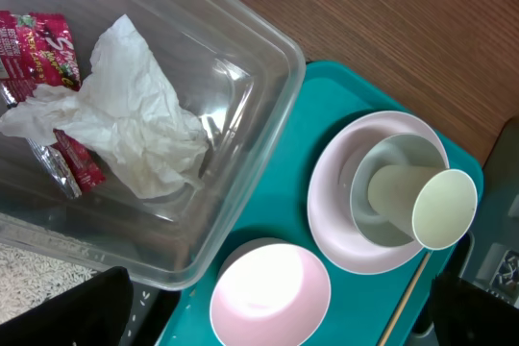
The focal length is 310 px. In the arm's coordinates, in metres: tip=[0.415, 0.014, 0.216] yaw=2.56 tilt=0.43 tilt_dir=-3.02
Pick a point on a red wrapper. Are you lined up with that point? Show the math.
Red wrapper: pixel (32, 48)
Where the gripper would land: (205, 169)
Error right in the picture ≈ -0.120 m
Error up in the picture ≈ 0.097 m
Picture right, in the arm's axes = (cos(yaw), sin(yaw)) = (cos(2.56), sin(2.56)) = (-0.836, 0.549)
Picture up, in the arm's axes = (-sin(yaw), cos(yaw)) = (-0.549, -0.836)
Move = error right · picture right + error up · picture up = -0.120 · (-0.836, 0.549) + 0.097 · (-0.549, -0.836) = (0.047, -0.147) m
Target = tip + move = (0.415, 0.014) + (0.047, -0.147) = (0.462, -0.133) m
Length of the move = √(0.047² + (-0.147)²) = 0.154 m
Lined up (within 0.02 m)? 0.154 ≥ 0.02, so no
